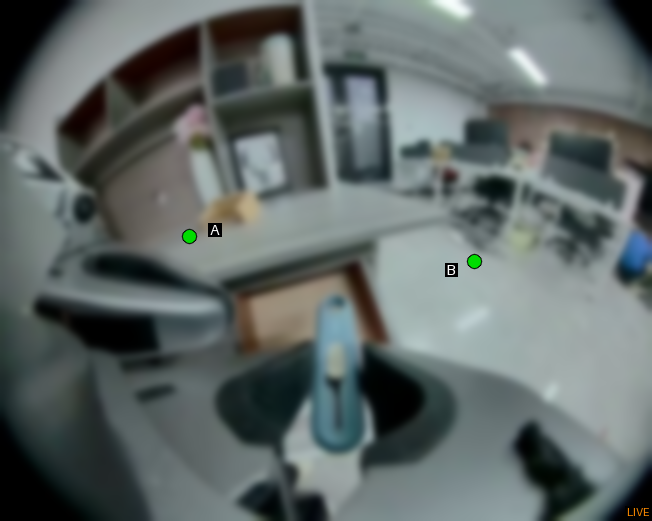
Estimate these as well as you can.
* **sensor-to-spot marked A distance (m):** 0.26
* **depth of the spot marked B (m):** 1.09
